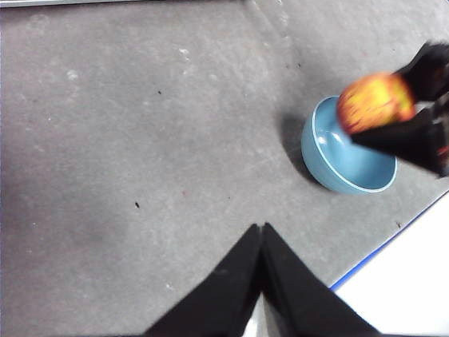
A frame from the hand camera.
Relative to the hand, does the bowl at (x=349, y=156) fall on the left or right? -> Right.
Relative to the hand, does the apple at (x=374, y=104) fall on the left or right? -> Right.
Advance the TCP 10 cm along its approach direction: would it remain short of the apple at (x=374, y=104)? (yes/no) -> Yes.
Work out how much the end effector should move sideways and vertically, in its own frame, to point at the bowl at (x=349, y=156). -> Right: 11.1 cm, down: 10.5 cm.
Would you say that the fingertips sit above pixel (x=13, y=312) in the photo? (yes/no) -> Yes.
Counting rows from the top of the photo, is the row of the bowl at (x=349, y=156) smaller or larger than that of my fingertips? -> Smaller.
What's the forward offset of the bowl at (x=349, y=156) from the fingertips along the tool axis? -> About 32.5 cm.
